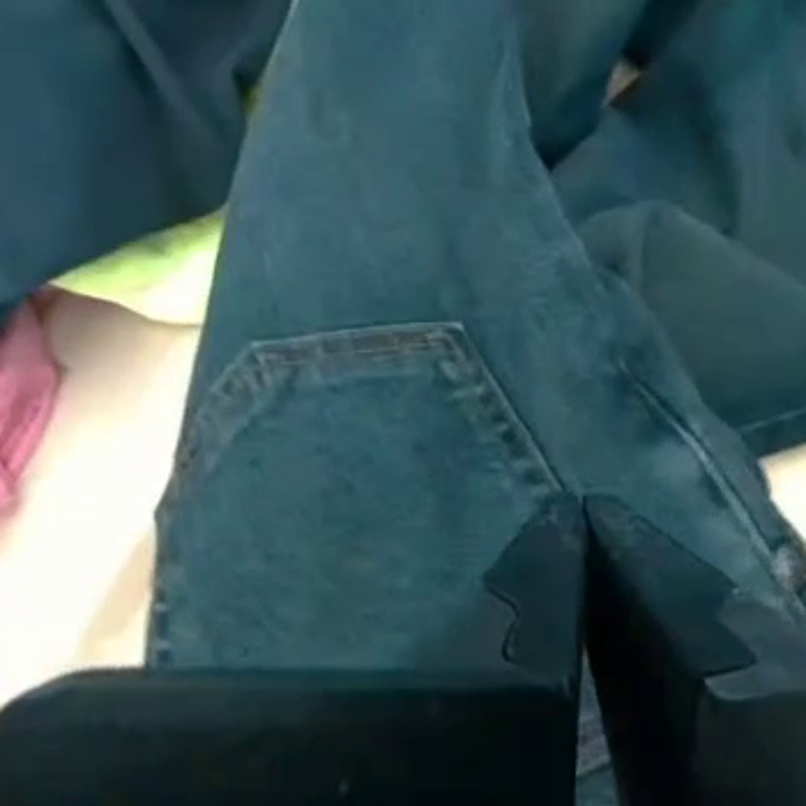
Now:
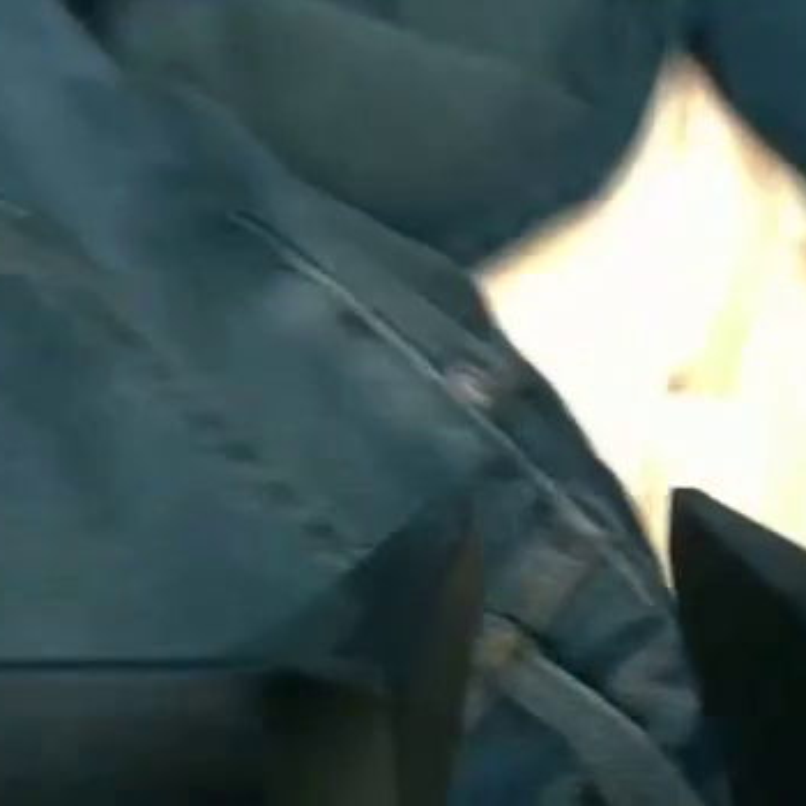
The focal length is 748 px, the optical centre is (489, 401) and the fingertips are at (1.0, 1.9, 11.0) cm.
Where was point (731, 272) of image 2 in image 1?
out of view
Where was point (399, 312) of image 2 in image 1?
[745, 488]
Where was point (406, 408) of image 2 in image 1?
[741, 570]
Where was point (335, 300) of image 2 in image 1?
[701, 467]
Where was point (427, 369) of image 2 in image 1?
[761, 545]
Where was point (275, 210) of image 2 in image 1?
[675, 391]
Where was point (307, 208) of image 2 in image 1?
[696, 395]
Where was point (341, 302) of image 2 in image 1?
[705, 470]
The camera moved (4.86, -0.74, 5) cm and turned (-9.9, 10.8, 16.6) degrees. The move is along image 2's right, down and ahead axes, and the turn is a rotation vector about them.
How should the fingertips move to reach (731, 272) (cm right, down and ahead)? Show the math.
Same point in image 1: out of view, so can't triangulate
Depth by eye ≈ 28.7 cm
Right of the camera = (x − centre x) × depth / focal length = (731 − 489) × 28.7 / 748 = 9.3 cm
Down from the camera = (y − centre y) × depth / focal length = (272 − 401) × 28.7 / 748 = -4.9 cm
From the fingertips = (right, down, depth) − fingertips = (9.3, -4.9, 28.7) − (1.0, 1.9, 11.0) = (8.3, -6.8, 17.7) cm
If I closed now, would that point be between the fingertips? no
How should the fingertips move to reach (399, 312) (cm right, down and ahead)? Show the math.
Same point in image 1: (745, 488)
Lens distortion: small
Without the rotation = (745, 488) rotated by (9.9, -10.8, -16.6) degrees = (592, 305)
Parallax in x = 592 − 399 = 193 px
Pixels from centre = 592 − 489 = 103 px
Depth = (focal length × move right − pixels from centre × move ahead) / parallax = (748 × 4.86 − 103 × 5) / 193 = (3635.28 − 515) / 193 = 3120.28 / 193 = 16.2 cm
Right of the camera = (x − centre x) × depth / focal length = (399 − 489) × 16.2 / 748 = -1.9 cm
Down from the camera = (y − centre y) × depth / focal length = (312 − 401) × 16.2 / 748 = -1.9 cm
From the fingertips = (right, down, depth) − fingertips = (-1.9, -1.9, 16.2) − (1.0, 1.9, 11.0) = (-2.9, -3.8, 5.2) cm
If I closed now, would that point be between the fingertips? no
